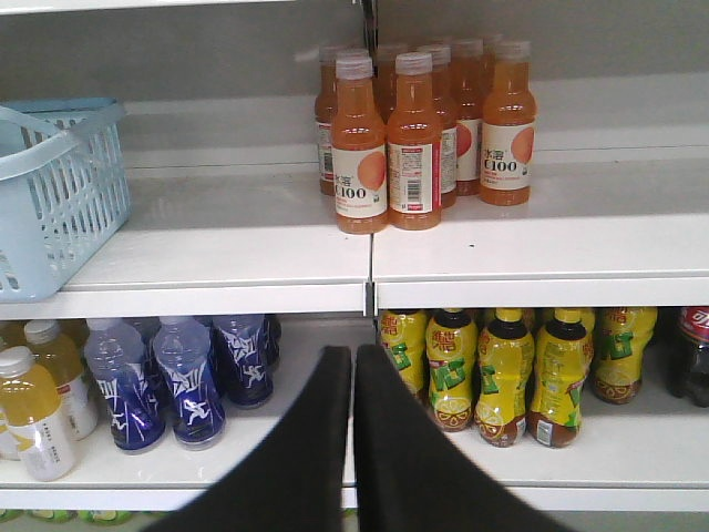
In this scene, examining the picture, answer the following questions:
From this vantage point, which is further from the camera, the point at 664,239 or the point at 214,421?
the point at 214,421

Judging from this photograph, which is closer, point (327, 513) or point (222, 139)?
point (327, 513)

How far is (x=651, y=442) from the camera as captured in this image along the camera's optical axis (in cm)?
72.1

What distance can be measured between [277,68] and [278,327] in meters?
0.42

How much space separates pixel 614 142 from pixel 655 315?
0.866ft

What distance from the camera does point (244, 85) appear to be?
816mm

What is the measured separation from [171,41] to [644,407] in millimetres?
850

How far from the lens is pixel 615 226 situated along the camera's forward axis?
633mm

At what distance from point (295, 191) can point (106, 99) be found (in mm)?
266

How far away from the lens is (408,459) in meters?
0.07

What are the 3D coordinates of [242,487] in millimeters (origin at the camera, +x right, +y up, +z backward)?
(-13, -29, -67)

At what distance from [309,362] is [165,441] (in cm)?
24.8

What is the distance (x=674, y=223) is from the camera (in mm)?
630

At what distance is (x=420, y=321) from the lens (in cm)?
72.2

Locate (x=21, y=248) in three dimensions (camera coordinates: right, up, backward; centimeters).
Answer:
(-30.8, 0.1, -51.6)

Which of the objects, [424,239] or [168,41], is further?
[168,41]

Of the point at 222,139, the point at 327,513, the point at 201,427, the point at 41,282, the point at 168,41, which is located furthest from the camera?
the point at 222,139

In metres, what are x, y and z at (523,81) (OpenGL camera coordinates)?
(0.203, 0.199, -0.652)

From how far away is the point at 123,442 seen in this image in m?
0.75

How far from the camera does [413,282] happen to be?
0.55m

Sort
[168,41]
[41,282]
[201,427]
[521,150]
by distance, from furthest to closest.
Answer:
1. [168,41]
2. [201,427]
3. [521,150]
4. [41,282]

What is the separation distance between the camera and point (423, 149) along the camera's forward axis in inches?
23.91

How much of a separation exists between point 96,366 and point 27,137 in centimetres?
30.7
